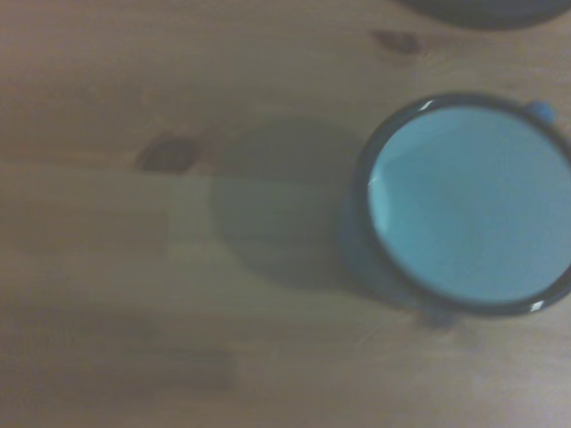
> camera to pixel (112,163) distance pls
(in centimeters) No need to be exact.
About 28 centimeters.
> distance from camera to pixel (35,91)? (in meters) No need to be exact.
About 0.28 meters.
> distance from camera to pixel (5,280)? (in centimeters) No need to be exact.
About 27 centimeters.
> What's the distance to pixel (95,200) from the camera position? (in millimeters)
About 276 millimeters.
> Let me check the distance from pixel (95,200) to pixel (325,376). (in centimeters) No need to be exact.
About 14 centimeters.
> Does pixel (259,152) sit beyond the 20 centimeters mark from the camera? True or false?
True.
